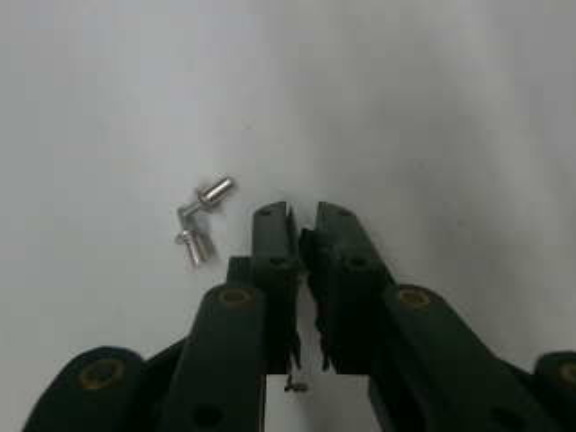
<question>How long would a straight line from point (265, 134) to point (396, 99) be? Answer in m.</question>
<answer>That's roughly 0.042 m.</answer>
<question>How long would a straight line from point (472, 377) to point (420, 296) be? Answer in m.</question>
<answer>That's roughly 0.021 m.</answer>
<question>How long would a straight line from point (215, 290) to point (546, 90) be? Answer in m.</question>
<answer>That's roughly 0.120 m.</answer>
